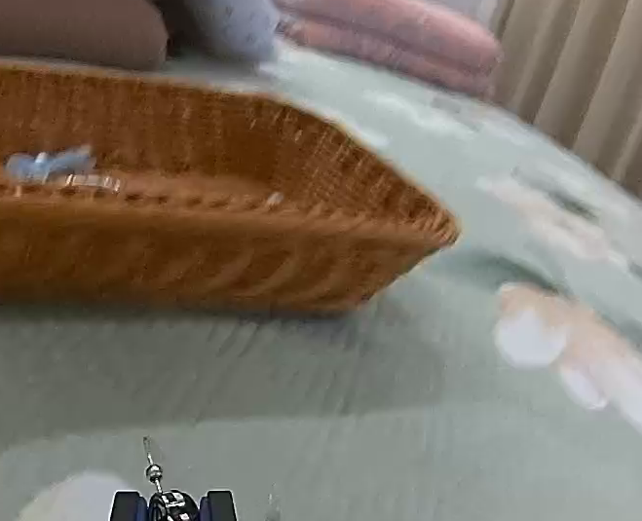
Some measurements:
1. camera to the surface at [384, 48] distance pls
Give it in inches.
55.6
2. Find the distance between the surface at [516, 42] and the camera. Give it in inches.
86.8
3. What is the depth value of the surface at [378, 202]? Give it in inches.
13.1
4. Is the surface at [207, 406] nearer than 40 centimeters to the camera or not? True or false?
true
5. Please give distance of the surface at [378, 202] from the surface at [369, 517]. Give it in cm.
18.3
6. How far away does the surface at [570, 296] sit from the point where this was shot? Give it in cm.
46.8
